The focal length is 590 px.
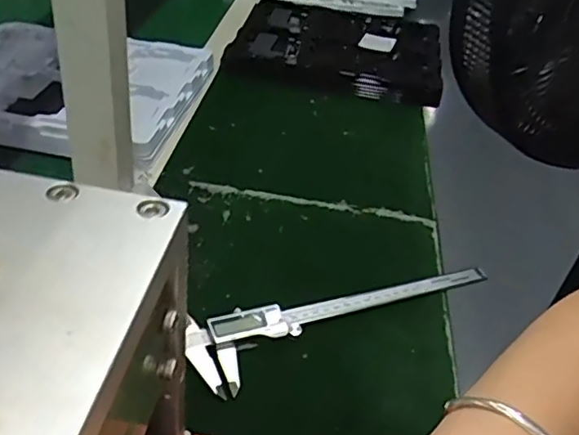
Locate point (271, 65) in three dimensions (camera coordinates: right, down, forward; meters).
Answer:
(-0.026, -0.216, 0.842)

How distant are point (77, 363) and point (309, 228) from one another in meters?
0.45

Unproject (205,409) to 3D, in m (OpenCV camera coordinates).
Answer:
(-0.058, 0.133, 0.405)

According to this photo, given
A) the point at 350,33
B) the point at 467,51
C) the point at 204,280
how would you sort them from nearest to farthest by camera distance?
the point at 204,280
the point at 467,51
the point at 350,33

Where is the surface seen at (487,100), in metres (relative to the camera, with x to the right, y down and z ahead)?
(0.195, -0.114, 0.589)

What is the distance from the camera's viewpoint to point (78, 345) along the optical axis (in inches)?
5.46

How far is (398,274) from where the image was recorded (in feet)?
1.78

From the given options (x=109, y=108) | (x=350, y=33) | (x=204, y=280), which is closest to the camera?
(x=109, y=108)

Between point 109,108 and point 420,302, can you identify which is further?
point 420,302

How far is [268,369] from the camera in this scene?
434 millimetres

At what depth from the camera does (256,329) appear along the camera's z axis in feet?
1.49

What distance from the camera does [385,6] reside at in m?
1.11

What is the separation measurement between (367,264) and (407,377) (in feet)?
0.41

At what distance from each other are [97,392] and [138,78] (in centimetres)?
71.7

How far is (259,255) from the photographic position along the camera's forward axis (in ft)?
1.75

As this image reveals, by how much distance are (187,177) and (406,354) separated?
0.968 ft

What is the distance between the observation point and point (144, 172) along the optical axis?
0.62m

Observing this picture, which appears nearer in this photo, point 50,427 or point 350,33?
point 50,427

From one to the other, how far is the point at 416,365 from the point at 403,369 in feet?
0.04

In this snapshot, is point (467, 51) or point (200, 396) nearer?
point (200, 396)

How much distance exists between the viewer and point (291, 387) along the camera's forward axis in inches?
16.80

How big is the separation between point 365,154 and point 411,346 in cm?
29.2

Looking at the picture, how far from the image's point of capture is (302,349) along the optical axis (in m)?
0.46
